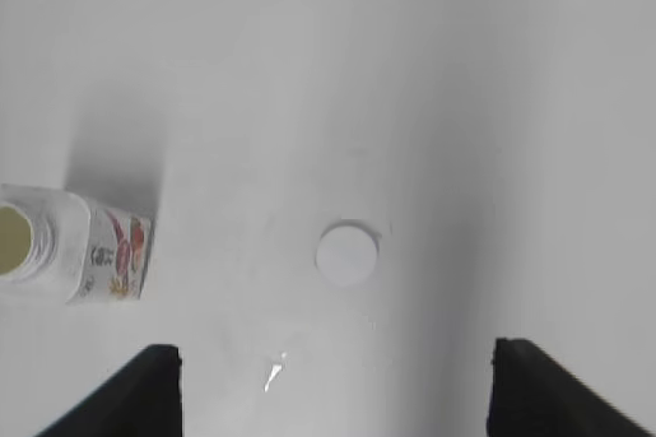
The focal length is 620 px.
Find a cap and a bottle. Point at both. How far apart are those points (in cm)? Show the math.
Cap: pixel (350, 254), depth ~ 39.9 cm
Bottle: pixel (55, 245), depth ~ 29.7 cm
Difference in the image plane ~ 14.1 cm
Depth difference = 39.9 - 29.7 = 10.2 cm
Total distance = sqrt(difference in the image plane**2 + depth difference**2) = sqrt(14.1**2 + 10.2**2) = 17.4 cm
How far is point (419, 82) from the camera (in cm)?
40.2
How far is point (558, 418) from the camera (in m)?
0.090
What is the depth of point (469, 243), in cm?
39.7
